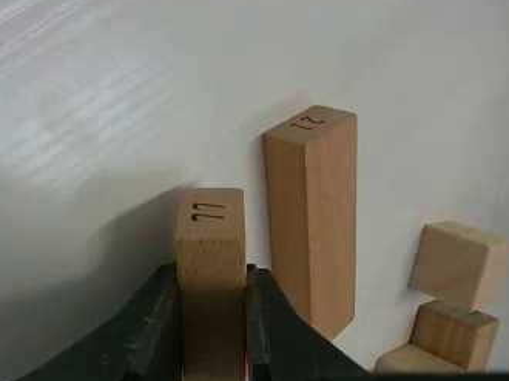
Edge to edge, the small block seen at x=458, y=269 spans 3.8 centimeters.
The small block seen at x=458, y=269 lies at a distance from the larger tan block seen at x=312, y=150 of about 12.8 centimeters.
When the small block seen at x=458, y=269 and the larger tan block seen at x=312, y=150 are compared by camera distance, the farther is the small block.
